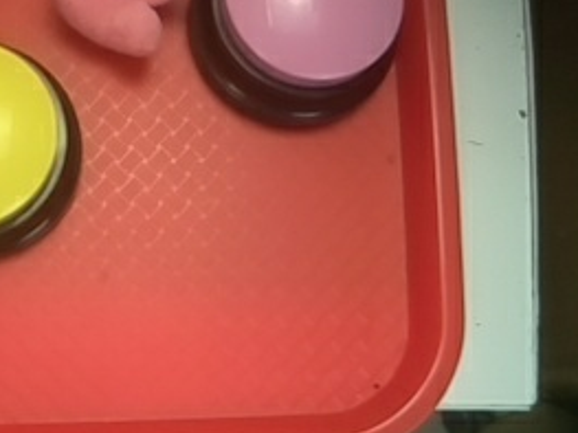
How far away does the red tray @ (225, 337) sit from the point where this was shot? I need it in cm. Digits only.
29.9
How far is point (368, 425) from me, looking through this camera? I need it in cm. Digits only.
29.9
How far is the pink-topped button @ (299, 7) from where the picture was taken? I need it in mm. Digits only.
299
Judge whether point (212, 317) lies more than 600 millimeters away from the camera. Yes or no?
No.
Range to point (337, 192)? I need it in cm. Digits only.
32.4
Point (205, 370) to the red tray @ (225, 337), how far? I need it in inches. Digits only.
0.6
